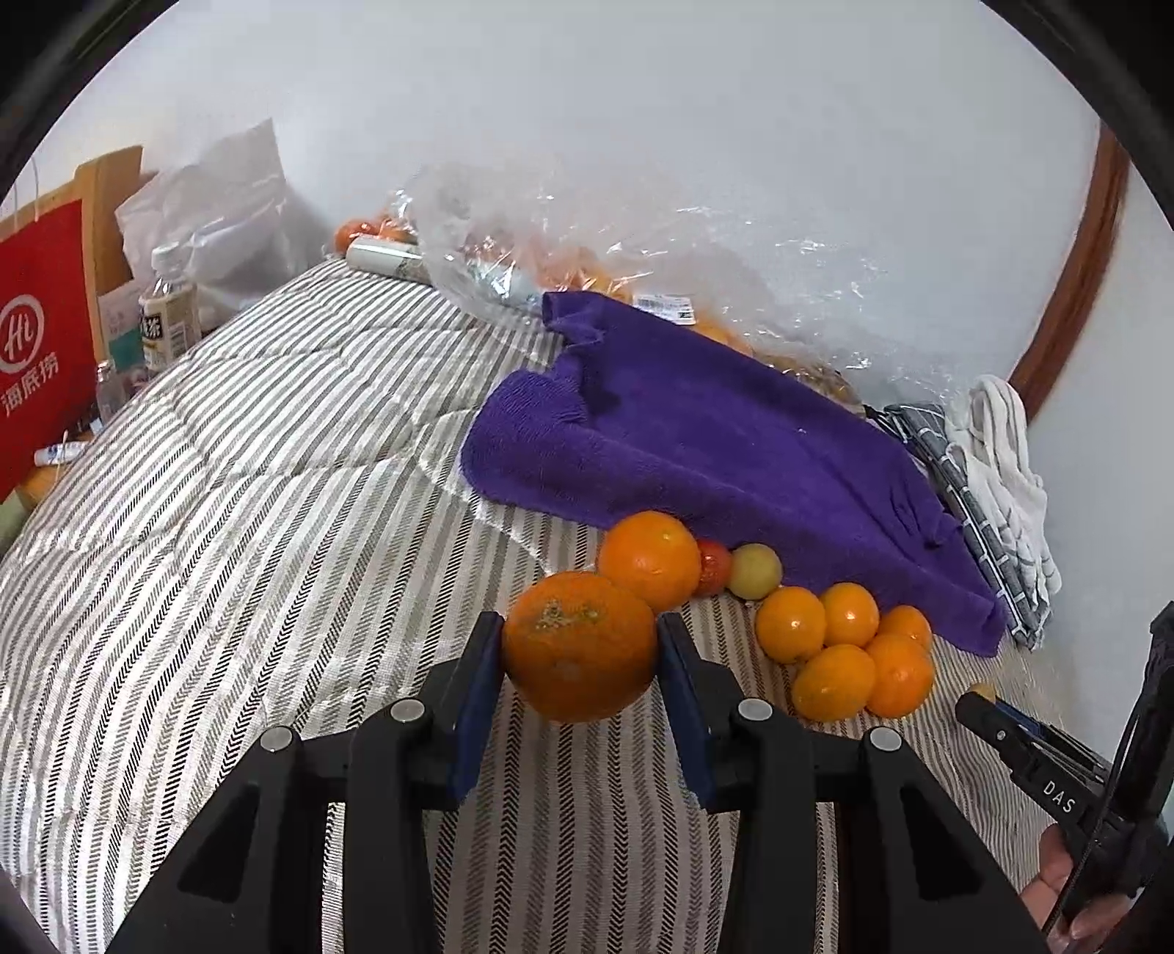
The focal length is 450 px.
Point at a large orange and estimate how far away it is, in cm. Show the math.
Location: (577, 641)
Edges: (502, 646), (656, 646)
Apparent size = 656 - 502 = 154 px
Physical size ≈ 3.7 cm
Depth = focal length · physical size / apparent size = 450 · 3.7 / 154 = 10.8 cm
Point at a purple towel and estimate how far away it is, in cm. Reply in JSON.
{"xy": [646, 415], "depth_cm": 27.1}
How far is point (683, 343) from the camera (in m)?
0.33
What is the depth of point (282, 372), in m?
0.20
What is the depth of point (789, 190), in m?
0.37
